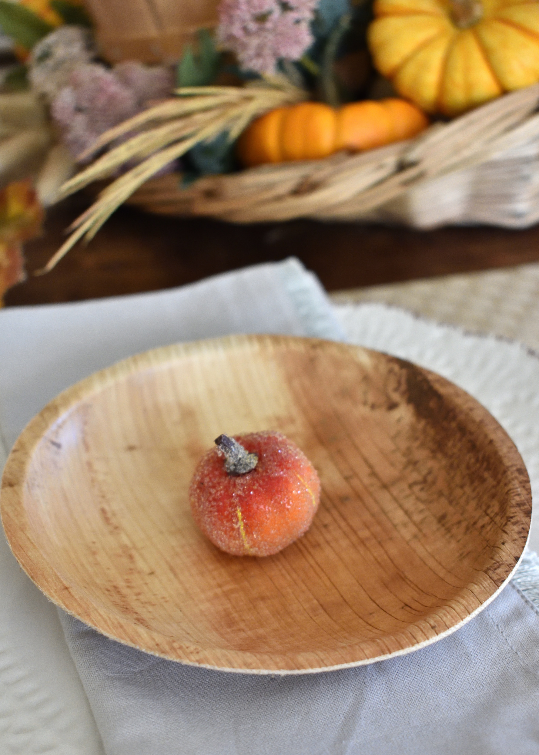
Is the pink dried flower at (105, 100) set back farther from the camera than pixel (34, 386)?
yes
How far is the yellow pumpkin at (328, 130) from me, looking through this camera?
47.0 cm
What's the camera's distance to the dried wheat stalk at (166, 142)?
46.2 cm
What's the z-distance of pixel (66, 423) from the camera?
35.5 cm
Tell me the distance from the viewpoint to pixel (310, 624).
31.3 cm
